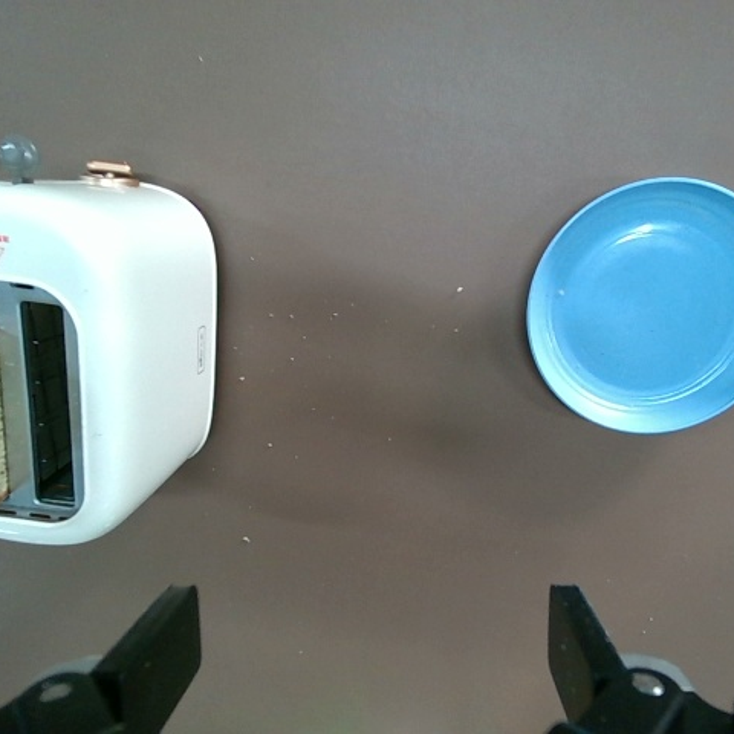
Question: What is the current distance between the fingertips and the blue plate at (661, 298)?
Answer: Distance from the claw tips to the blue plate at (661, 298) is estimated at 0.385m.

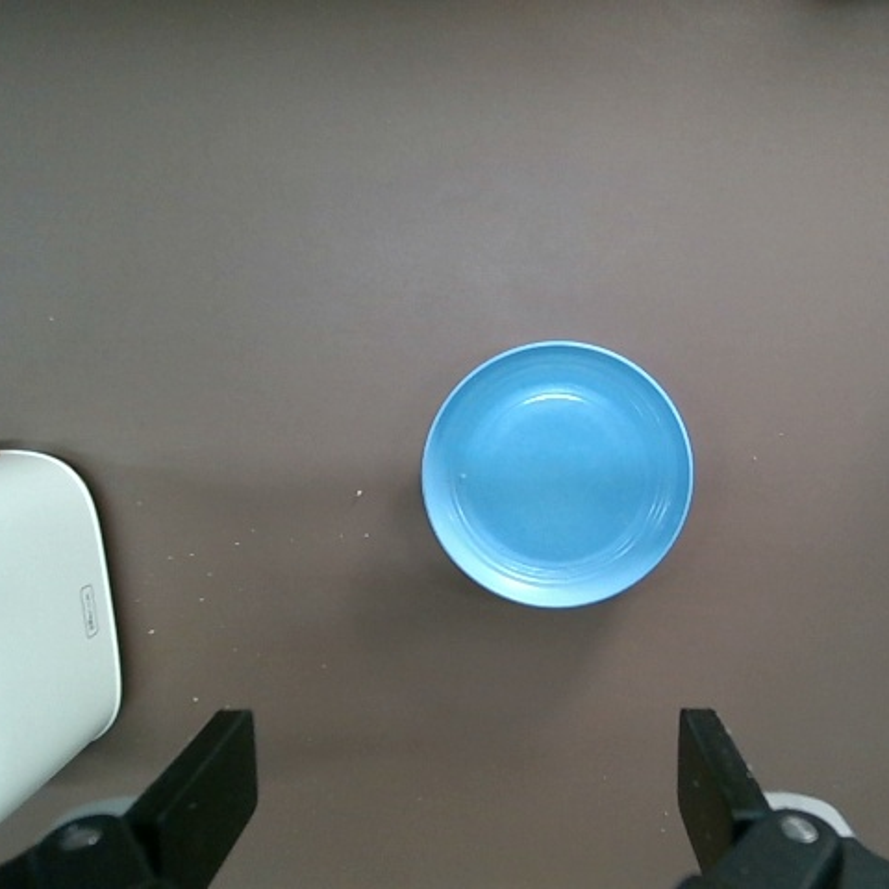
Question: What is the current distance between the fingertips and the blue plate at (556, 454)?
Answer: Distance from the claw tips to the blue plate at (556, 454) is estimated at 0.385m.

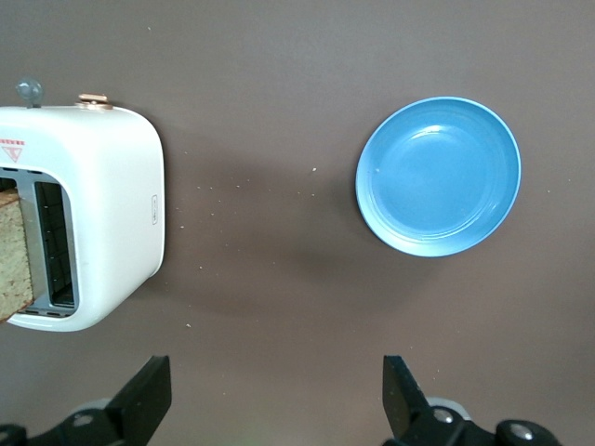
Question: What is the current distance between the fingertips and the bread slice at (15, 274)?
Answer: Distance from the claw tips to the bread slice at (15, 274) is estimated at 0.309m.

